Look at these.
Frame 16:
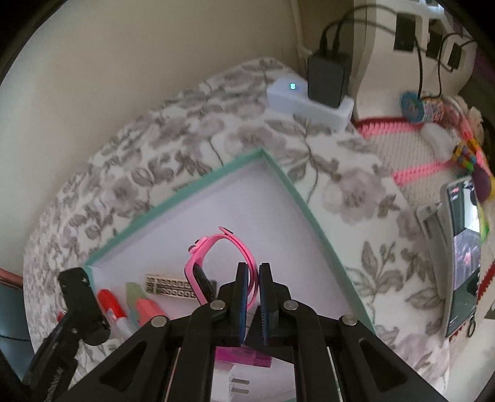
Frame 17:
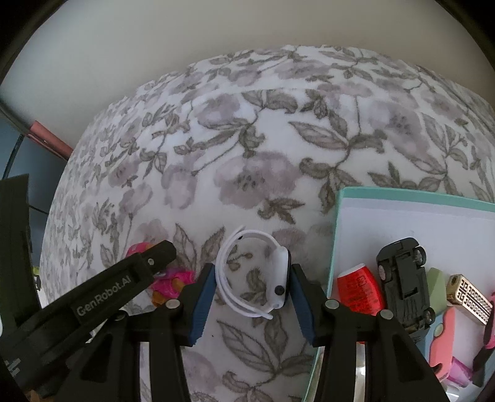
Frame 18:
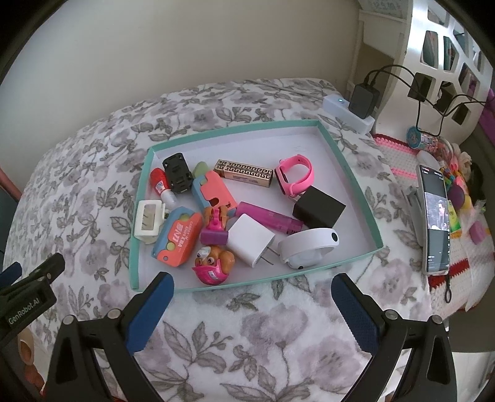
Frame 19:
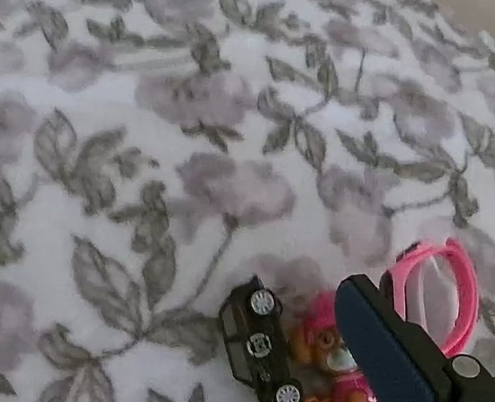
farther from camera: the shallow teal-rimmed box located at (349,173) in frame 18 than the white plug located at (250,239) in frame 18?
yes
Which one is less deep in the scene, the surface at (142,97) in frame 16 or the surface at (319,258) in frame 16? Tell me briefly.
Looks like the surface at (319,258) in frame 16.
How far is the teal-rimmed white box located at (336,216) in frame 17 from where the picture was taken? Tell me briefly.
About 10.5 cm.
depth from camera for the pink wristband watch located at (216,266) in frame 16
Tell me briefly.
About 18.1 cm from the camera.
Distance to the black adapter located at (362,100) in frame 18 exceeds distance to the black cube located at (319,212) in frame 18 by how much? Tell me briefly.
Looks like 5.9 cm.
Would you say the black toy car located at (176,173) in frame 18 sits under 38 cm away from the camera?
yes
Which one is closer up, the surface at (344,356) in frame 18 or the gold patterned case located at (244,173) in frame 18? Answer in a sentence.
The surface at (344,356) in frame 18 is the nearer one.
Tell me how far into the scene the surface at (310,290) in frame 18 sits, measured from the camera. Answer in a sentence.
The surface at (310,290) in frame 18 sits about 19.3 cm away.
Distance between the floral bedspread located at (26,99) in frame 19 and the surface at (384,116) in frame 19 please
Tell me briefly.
About 24.8 cm, straight-line.
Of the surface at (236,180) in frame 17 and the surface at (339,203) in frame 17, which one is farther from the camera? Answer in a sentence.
The surface at (236,180) in frame 17 is further away.
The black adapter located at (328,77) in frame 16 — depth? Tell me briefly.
Around 14.9 cm.
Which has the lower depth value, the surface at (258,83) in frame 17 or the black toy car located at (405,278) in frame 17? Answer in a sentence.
Pretty sure it's the black toy car located at (405,278) in frame 17.
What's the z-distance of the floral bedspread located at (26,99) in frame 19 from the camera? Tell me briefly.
24.1 cm from the camera.
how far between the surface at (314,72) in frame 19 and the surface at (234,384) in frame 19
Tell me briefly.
About 22.0 cm, straight-line.
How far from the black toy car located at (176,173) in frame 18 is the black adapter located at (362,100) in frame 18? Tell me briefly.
Best guess: 34.9 cm.
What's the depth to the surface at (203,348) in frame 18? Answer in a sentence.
I'd estimate 16.8 cm.
